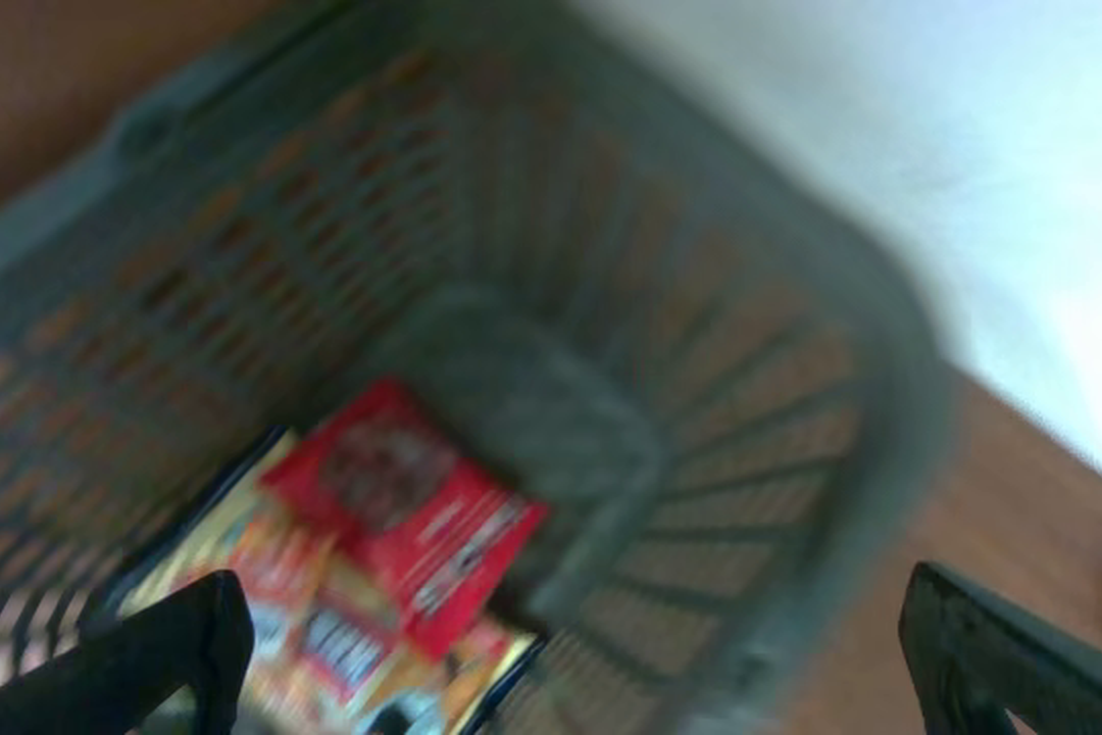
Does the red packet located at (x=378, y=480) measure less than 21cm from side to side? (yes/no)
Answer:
yes
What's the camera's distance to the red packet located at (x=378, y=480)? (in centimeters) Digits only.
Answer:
41.9
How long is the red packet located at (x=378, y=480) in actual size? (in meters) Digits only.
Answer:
0.152
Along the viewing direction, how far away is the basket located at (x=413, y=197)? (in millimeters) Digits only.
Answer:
375
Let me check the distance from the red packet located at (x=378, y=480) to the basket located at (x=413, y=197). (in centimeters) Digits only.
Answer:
17.7
